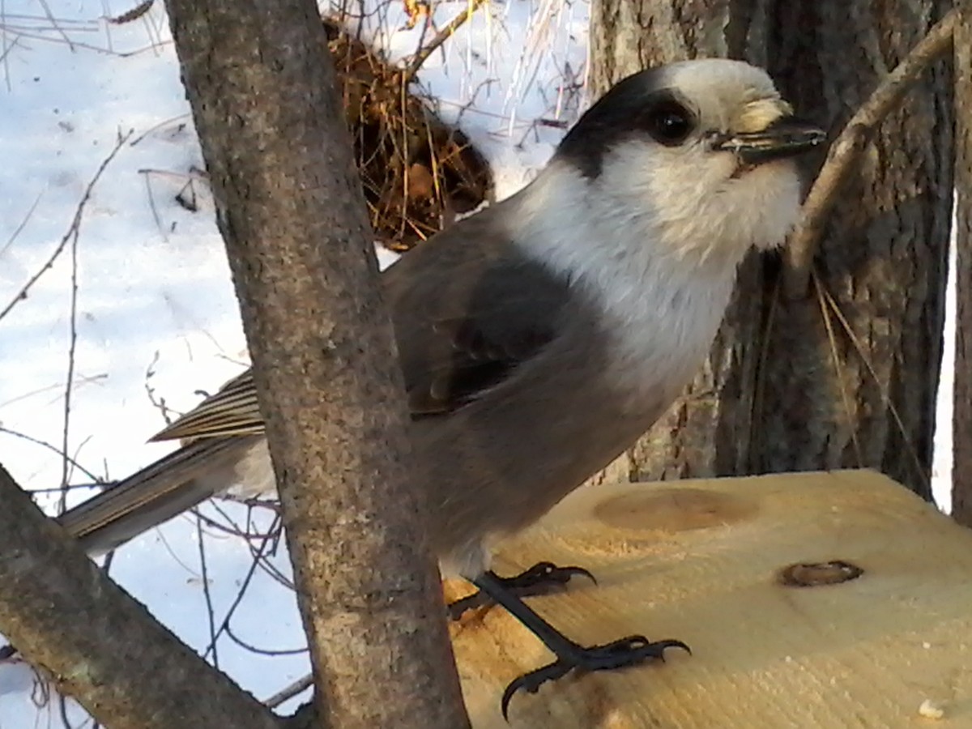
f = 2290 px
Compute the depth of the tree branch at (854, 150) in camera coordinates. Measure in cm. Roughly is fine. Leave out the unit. 76
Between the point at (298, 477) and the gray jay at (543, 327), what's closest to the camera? point at (298, 477)
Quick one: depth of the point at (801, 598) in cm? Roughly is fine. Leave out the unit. 65
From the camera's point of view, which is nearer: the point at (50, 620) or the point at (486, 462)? point at (50, 620)
